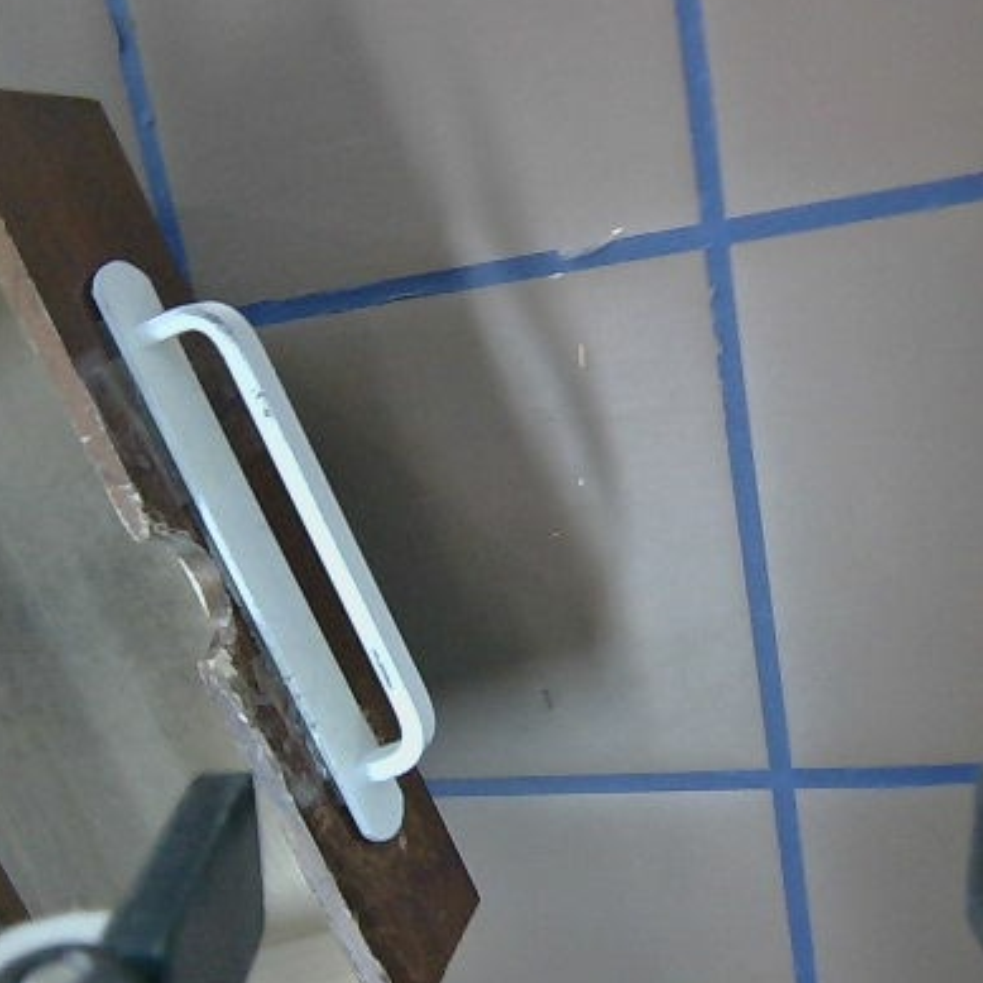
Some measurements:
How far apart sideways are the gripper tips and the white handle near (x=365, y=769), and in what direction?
Left: 6.9 cm.
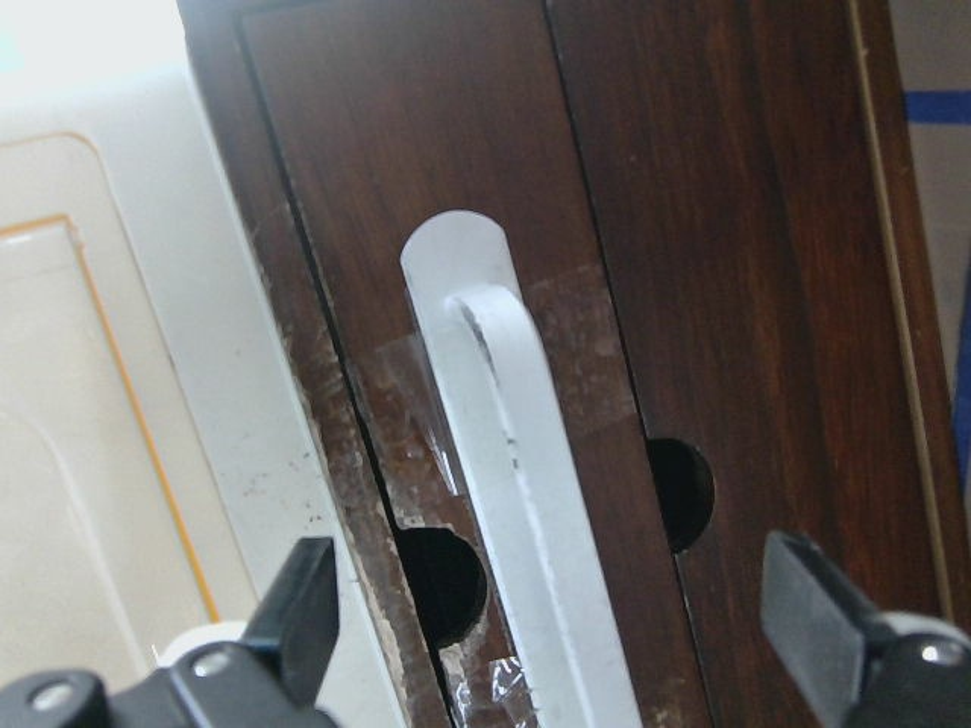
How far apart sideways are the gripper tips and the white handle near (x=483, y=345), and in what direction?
Left: 1.5 cm.
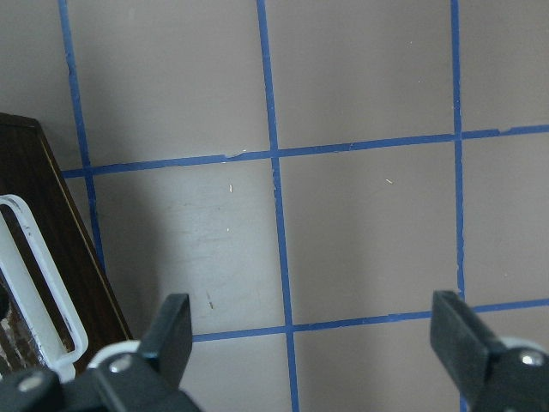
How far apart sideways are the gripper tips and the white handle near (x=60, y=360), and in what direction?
Left: 22.1 cm.
